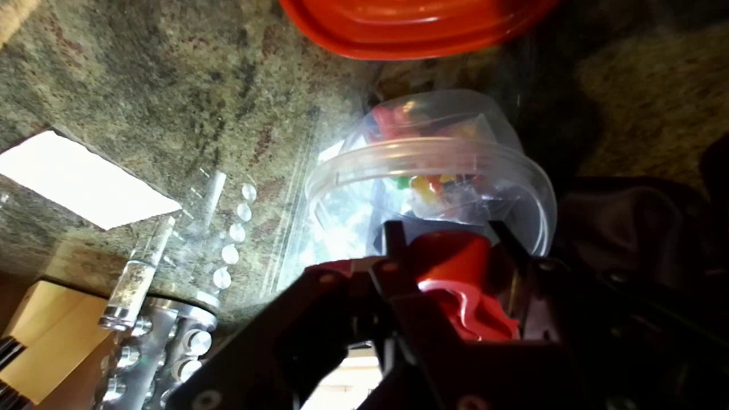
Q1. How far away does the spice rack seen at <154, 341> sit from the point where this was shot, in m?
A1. 0.866 m

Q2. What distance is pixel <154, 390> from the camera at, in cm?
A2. 86.5 cm

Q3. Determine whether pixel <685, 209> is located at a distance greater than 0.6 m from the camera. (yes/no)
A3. No

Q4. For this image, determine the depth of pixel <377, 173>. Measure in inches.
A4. 8.5 in

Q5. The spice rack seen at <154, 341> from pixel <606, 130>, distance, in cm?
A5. 89.8 cm

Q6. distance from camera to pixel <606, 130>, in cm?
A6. 30.9 cm

